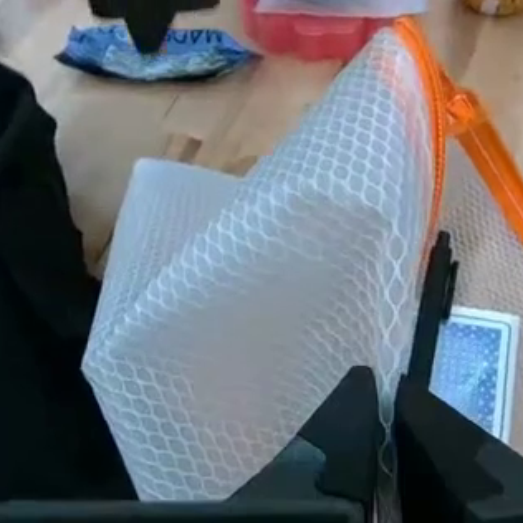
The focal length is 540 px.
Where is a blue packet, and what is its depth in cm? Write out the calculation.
Location: (199, 55)
Opposite edges: (65, 48), (249, 60)
Apparent size = √((249 - 65)² + (60 - 48)²) = 184 px
True size ≈ 12.7 cm
Depth = focal length · true size / apparent size = 540 · 12.7 / 184 = 37.3 cm
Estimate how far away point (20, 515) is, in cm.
3.4
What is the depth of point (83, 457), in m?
0.205
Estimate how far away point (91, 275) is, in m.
0.279
